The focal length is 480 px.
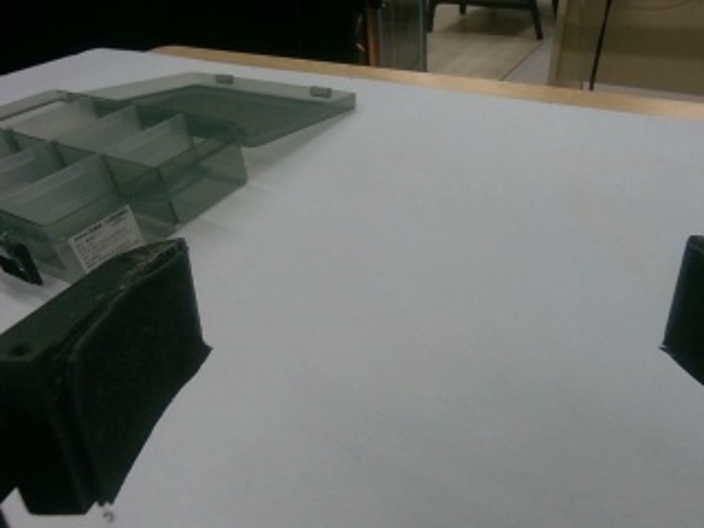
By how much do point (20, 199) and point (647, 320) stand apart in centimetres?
31.2

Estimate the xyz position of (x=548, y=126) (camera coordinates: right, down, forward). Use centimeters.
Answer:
(15.5, -10.8, 36.2)

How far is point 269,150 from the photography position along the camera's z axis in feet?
1.23

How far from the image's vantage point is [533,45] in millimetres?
2855

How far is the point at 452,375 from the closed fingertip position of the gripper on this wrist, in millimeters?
89

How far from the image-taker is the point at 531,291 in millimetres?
220

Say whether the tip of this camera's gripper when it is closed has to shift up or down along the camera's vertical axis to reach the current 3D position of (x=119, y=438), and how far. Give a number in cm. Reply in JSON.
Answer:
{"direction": "down", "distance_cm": 1.8}

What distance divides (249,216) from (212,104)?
211 millimetres

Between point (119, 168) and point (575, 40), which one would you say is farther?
point (575, 40)

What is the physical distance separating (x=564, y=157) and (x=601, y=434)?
8.56 inches

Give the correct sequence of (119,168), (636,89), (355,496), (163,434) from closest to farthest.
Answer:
(355,496)
(163,434)
(119,168)
(636,89)

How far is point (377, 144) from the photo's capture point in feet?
1.20

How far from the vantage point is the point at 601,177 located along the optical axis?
0.29 metres

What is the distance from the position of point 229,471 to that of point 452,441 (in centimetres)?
7.8

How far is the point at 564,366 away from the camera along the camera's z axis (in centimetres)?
18.4

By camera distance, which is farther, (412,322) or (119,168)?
(119,168)

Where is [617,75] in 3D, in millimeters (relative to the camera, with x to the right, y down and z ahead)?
(766, -545, 1308)

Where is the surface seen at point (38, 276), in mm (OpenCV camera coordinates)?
(-159, 6, 259)

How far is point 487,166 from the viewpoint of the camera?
322mm

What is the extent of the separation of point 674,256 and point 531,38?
3.27 metres

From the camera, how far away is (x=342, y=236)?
27.5cm

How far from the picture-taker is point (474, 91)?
491 millimetres

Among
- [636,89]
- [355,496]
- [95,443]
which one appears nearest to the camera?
[95,443]

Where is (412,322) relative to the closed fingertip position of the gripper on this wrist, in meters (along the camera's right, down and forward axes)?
(0.008, 0.020, 0.104)

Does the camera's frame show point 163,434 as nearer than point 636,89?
Yes

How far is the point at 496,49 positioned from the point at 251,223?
2997 mm

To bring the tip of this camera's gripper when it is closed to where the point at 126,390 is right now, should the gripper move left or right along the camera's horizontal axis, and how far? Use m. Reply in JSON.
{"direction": "left", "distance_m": 0.051}
